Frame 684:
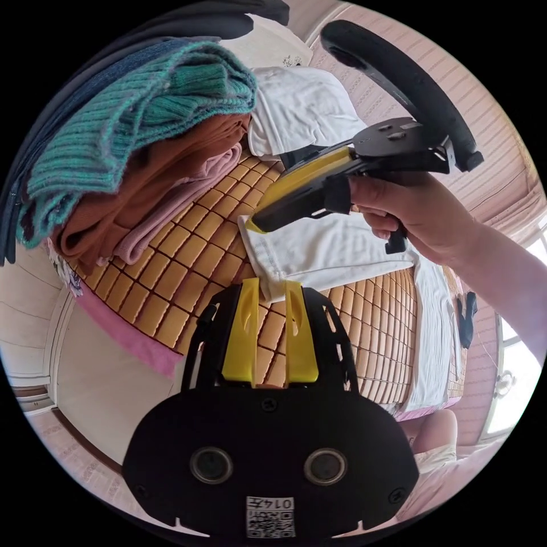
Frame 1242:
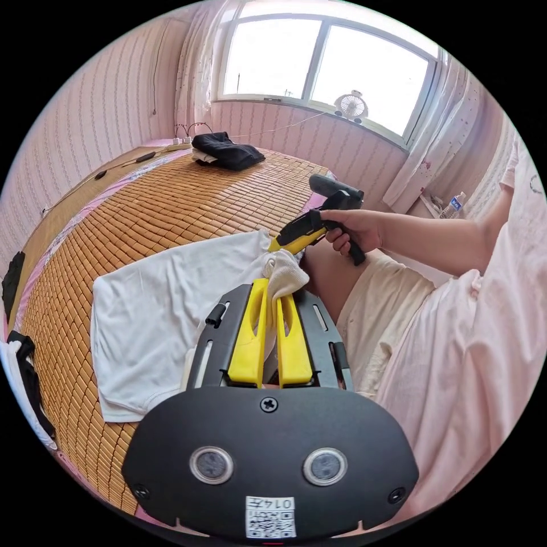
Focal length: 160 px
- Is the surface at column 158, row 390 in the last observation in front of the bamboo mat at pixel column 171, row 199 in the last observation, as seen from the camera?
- yes
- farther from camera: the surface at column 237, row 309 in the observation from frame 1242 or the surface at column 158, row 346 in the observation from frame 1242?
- the surface at column 158, row 346 in the observation from frame 1242
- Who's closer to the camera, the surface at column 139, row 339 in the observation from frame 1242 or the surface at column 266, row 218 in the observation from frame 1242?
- the surface at column 139, row 339 in the observation from frame 1242
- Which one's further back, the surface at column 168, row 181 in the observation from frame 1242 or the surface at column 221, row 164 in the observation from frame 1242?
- the surface at column 221, row 164 in the observation from frame 1242
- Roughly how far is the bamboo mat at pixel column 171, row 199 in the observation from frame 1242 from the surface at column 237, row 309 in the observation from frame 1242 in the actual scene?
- 650 millimetres
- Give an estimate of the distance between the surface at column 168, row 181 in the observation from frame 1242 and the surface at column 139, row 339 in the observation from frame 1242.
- 713 millimetres
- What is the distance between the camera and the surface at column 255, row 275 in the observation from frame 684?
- 211 millimetres
